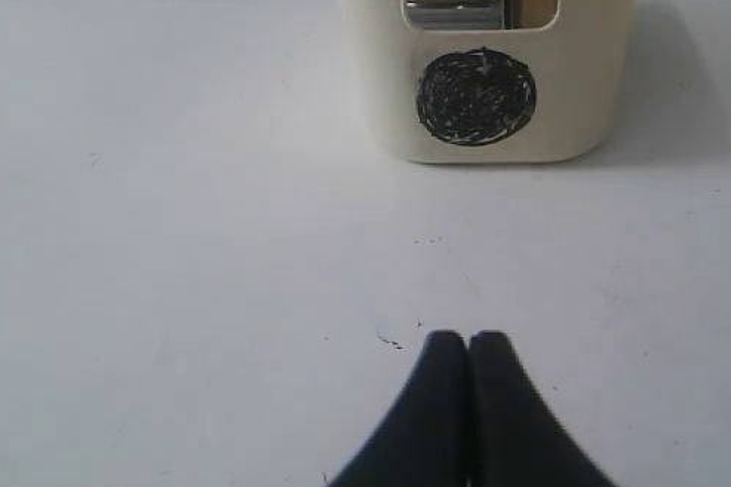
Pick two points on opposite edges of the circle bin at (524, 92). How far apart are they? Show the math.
True span ≈ 15.8 cm
Edges: (341, 14), (632, 14)
Apparent span = 632 - 341 = 291 px
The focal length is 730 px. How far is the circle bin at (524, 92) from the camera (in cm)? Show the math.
Depth = focal length · true span / apparent span = 730 · 15.8 / 291 = 39.6 cm
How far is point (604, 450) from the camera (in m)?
0.280
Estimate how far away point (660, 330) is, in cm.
33.0
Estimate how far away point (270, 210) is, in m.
0.416
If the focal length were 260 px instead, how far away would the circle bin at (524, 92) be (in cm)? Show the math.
Depth = focal length · true span / apparent span = 260 · 15.8 / 291 = 14.1 cm
